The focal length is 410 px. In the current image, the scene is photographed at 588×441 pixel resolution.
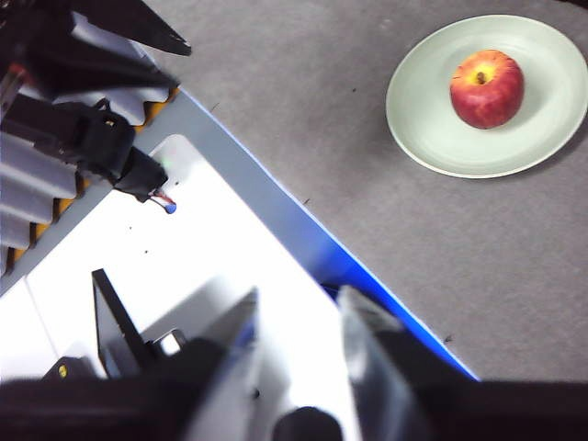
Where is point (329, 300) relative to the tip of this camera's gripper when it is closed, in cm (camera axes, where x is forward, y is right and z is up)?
(32.2, 3.1, -6.4)

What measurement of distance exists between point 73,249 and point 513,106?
601 millimetres

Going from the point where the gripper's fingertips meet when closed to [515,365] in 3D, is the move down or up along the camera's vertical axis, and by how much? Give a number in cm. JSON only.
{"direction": "down", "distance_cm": 10.6}

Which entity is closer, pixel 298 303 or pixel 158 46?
pixel 158 46

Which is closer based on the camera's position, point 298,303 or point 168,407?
point 168,407

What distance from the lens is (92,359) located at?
1.772 ft

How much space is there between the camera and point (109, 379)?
0.058 meters

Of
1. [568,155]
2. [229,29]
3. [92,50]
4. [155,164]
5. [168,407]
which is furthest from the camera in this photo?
[229,29]

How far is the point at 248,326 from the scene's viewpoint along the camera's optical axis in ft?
0.372

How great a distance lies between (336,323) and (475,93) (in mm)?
270

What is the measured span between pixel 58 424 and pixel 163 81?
261 mm

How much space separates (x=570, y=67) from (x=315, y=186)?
0.963 feet

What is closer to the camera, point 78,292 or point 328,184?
point 328,184

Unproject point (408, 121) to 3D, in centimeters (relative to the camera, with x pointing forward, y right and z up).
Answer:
(48.9, 12.6, 11.5)

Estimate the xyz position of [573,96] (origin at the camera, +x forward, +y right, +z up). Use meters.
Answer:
(0.418, 0.274, 0.123)

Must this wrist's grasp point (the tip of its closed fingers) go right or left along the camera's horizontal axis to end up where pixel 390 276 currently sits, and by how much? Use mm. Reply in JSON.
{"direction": "right", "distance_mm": 95}

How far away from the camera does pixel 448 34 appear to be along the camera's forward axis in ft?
1.583

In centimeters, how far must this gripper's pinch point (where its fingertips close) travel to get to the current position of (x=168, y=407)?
7.3

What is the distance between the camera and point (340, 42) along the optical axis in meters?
0.563

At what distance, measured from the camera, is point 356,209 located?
47.8 centimetres

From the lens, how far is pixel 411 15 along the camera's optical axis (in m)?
0.535

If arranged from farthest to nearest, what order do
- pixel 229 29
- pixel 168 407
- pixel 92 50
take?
1. pixel 229 29
2. pixel 92 50
3. pixel 168 407

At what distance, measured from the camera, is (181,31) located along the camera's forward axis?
0.686 metres

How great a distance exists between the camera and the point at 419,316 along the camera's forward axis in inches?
16.41

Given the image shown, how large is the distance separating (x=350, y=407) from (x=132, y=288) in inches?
12.64

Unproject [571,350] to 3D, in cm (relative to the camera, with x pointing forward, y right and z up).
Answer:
(36.3, 23.6, -11.5)

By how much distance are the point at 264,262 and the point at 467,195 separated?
0.789 ft
